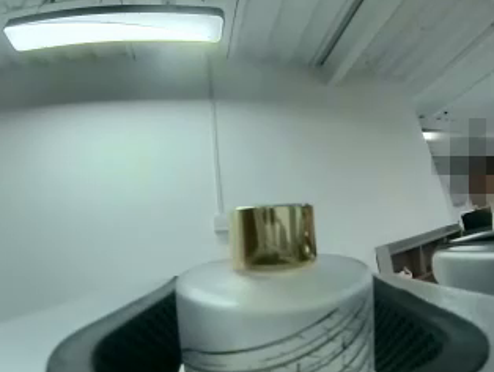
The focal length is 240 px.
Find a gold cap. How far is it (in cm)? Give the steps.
Location: (271, 237)
Edge pixels: (273, 205), (273, 268)
Size in pixels = 268 - 205 = 63 px
Physical size ≈ 2.5 cm
Depth = focal length · physical size / size in pixels = 240 · 2.5 / 63 = 9.5 cm
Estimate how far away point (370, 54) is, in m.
1.90
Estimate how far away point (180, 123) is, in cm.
139.6
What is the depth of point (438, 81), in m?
2.39
